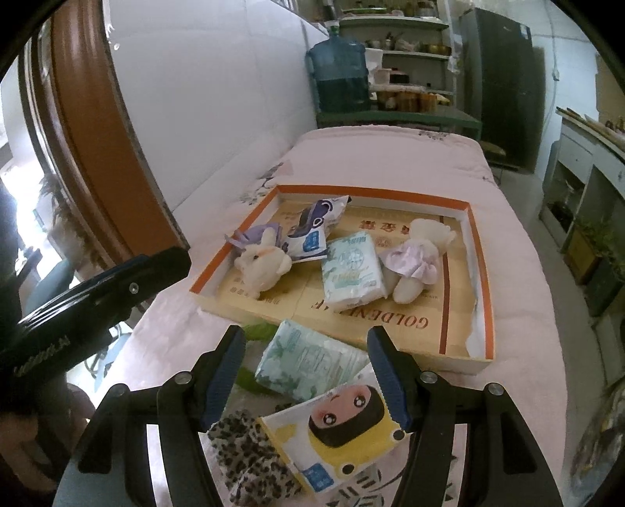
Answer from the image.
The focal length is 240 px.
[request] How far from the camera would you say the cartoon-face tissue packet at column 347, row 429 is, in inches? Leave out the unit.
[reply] 5.3
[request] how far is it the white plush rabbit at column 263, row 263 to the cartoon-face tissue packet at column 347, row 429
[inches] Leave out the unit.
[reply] 6.7
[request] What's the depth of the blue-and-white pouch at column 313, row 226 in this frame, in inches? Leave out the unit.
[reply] 10.2
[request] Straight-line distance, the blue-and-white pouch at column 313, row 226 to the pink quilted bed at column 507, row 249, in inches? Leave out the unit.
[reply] 10.6
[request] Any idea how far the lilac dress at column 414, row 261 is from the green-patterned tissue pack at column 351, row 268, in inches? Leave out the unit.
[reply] 2.4
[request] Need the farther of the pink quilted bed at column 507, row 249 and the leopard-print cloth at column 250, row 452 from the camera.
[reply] pink quilted bed
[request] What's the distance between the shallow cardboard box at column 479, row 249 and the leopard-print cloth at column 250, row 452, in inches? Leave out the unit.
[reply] 11.5
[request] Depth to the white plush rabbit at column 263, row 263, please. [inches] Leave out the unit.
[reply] 9.4
